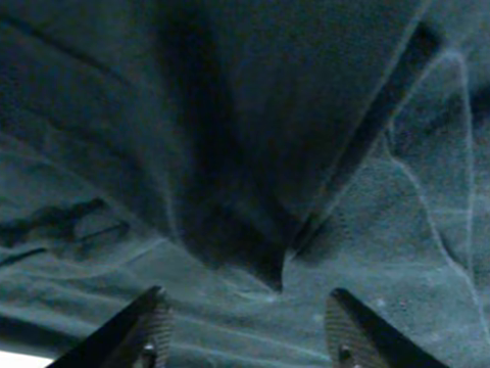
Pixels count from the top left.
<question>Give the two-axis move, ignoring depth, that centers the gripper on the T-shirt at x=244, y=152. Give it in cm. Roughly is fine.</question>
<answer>0 cm left, 4 cm up</answer>
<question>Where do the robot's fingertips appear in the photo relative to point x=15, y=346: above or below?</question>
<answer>above</answer>
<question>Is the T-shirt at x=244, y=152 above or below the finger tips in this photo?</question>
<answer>above</answer>
